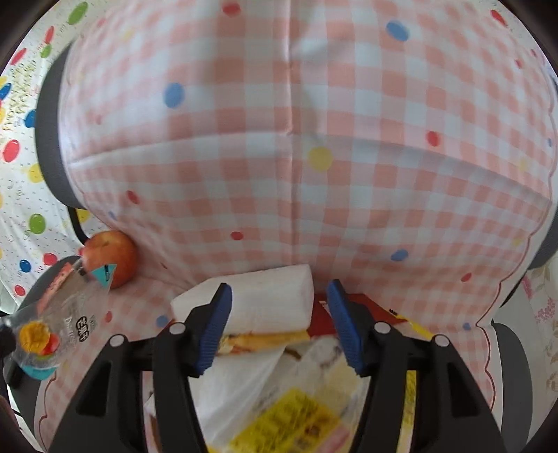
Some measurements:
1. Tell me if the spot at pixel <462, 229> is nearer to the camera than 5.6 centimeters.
no
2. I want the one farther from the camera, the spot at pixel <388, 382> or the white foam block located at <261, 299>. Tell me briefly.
Looks like the white foam block located at <261, 299>.
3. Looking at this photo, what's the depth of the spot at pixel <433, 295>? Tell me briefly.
Maybe 18.6 centimeters.
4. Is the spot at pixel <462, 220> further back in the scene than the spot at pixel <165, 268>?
no
